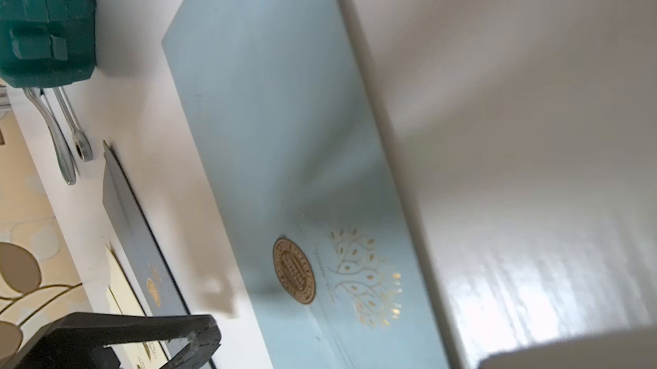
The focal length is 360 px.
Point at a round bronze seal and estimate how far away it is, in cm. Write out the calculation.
Pixel: (292, 267)
Edge pixels: (278, 240), (309, 303)
Apparent span = sqrt((309 - 278)**2 + (303 - 240)**2) = 70 px
Real span ~ 2.7 cm
Depth = focal length * real span / apparent span = 360 * 2.7 / 70 = 13.9 cm
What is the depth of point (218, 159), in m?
0.164
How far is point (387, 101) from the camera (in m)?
0.092
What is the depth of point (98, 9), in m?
0.221
